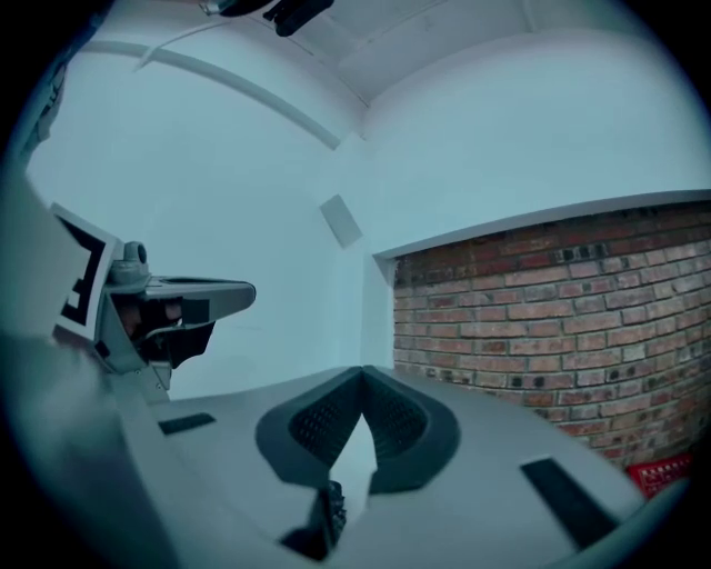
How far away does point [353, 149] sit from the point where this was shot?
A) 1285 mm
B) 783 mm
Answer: B)
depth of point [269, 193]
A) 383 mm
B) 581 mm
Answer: B)
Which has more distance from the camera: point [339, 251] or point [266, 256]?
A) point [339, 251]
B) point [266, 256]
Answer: A)
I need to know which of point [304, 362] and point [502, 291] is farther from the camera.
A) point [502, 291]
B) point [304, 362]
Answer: B)
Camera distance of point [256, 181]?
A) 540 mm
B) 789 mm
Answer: A)
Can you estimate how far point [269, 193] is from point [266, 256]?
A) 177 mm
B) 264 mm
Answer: B)
